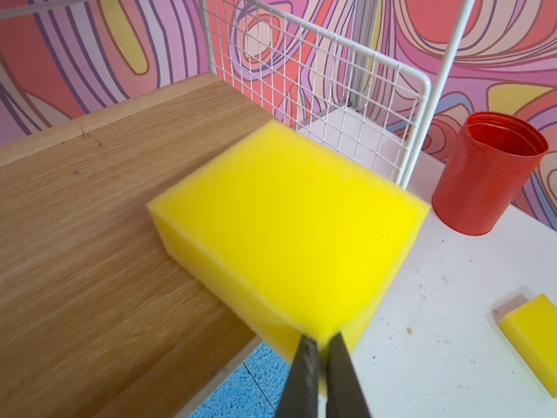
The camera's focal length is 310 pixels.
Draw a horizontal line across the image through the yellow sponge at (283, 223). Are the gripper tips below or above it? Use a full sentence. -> In the image, the gripper tips are below the yellow sponge at (283, 223).
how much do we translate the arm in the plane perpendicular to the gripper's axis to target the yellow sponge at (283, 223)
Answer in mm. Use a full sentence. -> Depth aside, aligning with the yellow sponge at (283, 223) needs a move of 14 mm to the left and 18 mm up.
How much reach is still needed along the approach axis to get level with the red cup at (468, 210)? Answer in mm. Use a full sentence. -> The gripper's remaining advance to be level with the red cup is 331 mm.
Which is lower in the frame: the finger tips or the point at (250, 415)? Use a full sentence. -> The point at (250, 415) is lower in the frame.
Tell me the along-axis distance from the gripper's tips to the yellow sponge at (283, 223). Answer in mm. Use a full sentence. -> The approach-axis offset between the TCP and the yellow sponge at (283, 223) is 37 mm.
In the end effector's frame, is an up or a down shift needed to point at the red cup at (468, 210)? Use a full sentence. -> In the gripper's own frame, pointing straight at the red cup at (468, 210) requires the gripper to move down.
